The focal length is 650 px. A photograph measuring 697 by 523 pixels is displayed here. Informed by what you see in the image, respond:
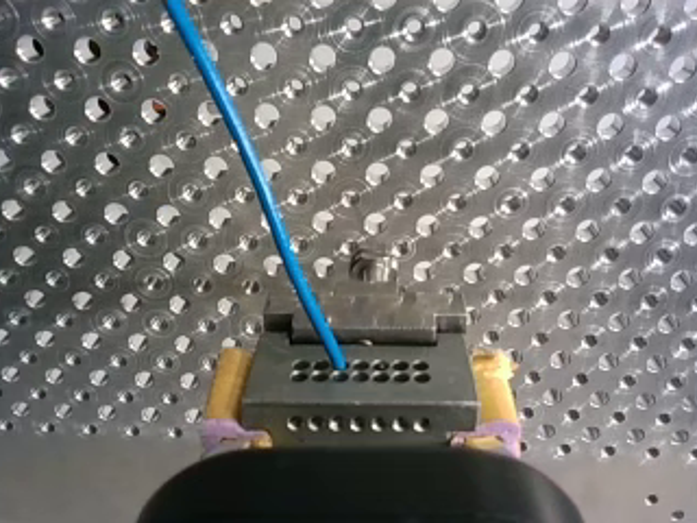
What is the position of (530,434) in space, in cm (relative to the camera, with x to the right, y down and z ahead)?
(8.3, 7.9, 29.6)

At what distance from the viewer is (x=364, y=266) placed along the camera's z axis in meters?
0.25

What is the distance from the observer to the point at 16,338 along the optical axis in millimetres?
284

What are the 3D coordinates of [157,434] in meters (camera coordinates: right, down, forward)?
(-0.089, 0.081, 0.306)

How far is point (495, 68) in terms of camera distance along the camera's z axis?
222 millimetres

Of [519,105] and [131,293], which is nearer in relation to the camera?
[519,105]

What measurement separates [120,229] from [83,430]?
0.11 m

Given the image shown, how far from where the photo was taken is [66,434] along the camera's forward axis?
30.8cm

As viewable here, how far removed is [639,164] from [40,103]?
0.21 m

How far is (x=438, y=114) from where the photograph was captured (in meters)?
0.23

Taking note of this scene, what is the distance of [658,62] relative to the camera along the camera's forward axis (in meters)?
0.22

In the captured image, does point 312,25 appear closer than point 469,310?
Yes

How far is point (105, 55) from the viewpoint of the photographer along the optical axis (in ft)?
0.74

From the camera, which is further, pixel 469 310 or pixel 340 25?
pixel 469 310

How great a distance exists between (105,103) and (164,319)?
0.294ft

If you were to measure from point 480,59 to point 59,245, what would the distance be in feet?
0.57

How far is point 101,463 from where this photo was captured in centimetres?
31.6

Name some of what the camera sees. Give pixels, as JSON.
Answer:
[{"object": "dark grey metal block connector", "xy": [358, 410]}]
